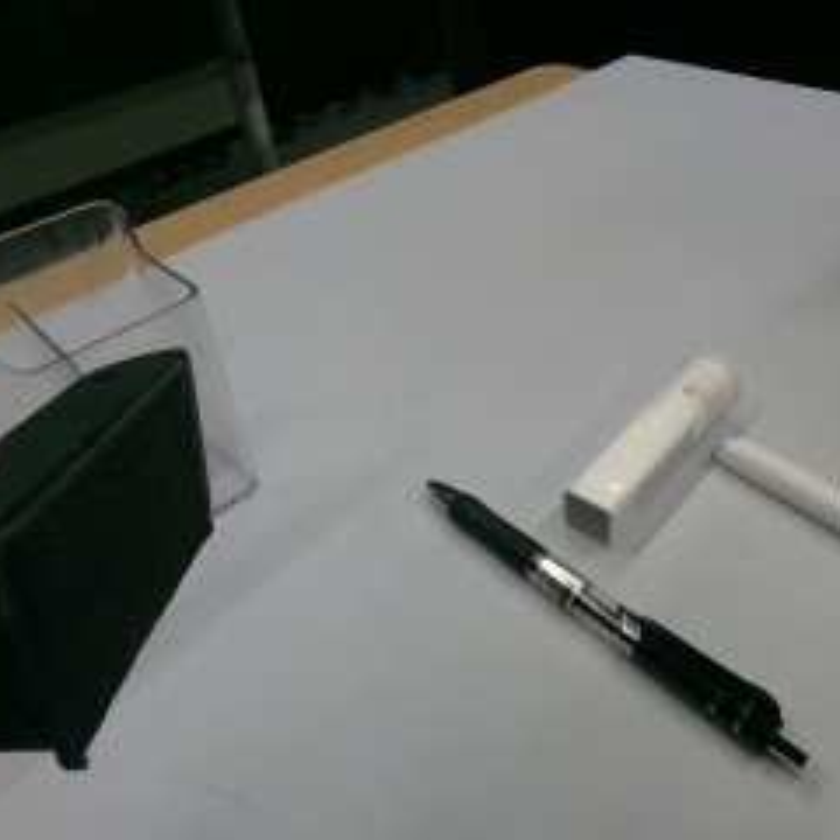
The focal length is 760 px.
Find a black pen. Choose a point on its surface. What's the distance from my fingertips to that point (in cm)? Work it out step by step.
Where the fingertips would meet: pixel (540, 433), depth ~ 11.2 cm
Black pen: pixel (726, 698), depth ~ 20.5 cm
Forward = object depth - fingertip depth = 20.5 - 11.2 = 9.3 cm
Right of the fingertips ~ 5.9 cm
Down from the fingertips ~ 7.3 cm
Straight-line distance = sqrt(forward**2 + right**2 + down**2) = sqrt(9.3**2 + 5.9**2 + 7.3**2) = 13.2 cm
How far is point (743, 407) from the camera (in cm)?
30.9
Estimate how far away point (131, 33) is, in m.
1.876
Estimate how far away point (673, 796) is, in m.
0.195
